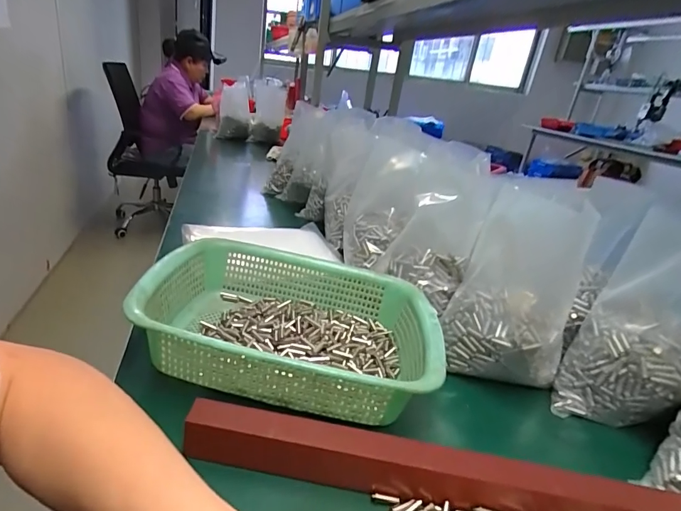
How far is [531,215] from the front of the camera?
1.467ft

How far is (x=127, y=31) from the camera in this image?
2187 mm

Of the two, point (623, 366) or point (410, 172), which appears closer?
point (623, 366)

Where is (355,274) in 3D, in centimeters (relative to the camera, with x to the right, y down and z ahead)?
(1.8, 2.5, 53.4)

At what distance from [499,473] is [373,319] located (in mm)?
243

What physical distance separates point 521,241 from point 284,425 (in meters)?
0.316

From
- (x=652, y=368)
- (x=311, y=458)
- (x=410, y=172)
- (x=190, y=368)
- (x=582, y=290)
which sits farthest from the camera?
(x=410, y=172)

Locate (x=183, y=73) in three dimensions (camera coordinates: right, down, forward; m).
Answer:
(-0.774, -0.893, 1.959)

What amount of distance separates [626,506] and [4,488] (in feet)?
2.523

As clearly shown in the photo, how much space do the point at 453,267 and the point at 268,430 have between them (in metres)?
0.325

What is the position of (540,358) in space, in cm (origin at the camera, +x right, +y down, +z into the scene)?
(20.6, 10.7, 44.6)

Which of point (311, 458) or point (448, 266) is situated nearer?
point (311, 458)

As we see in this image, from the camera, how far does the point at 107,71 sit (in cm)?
174.1

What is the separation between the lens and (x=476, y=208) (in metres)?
0.514

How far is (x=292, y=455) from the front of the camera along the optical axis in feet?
1.031

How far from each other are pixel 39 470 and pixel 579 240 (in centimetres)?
46.8

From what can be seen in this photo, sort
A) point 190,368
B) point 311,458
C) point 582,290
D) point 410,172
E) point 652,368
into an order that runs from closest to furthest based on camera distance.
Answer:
point 311,458
point 190,368
point 652,368
point 582,290
point 410,172

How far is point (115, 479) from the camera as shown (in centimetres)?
20.7

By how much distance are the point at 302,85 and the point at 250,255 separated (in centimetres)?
139.5

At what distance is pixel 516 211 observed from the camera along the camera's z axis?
0.458m

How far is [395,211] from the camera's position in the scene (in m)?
0.659

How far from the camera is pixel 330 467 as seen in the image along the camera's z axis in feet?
1.043

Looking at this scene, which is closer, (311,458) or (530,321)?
(311,458)
